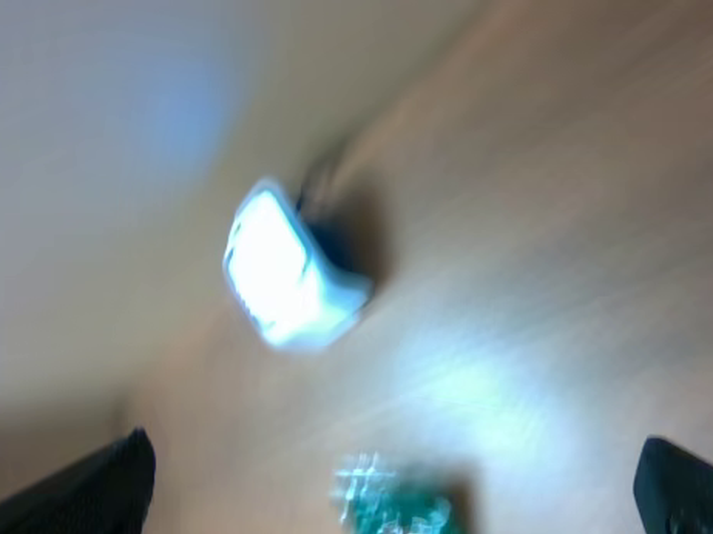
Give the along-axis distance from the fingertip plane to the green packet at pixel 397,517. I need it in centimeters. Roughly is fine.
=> 23
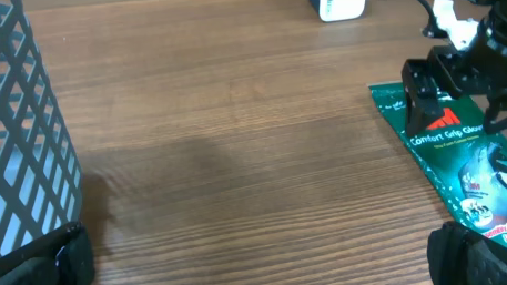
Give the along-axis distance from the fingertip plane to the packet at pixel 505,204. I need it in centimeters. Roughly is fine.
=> 23
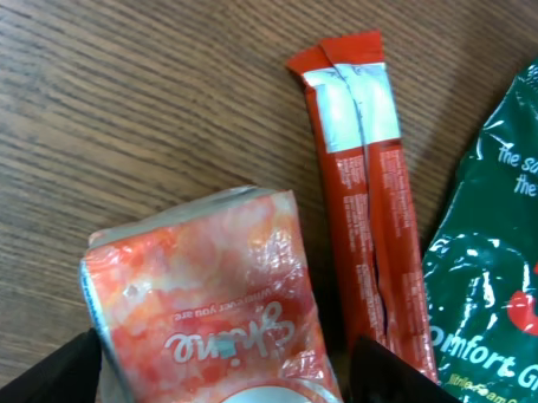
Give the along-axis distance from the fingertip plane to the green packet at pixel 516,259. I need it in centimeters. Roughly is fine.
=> 4
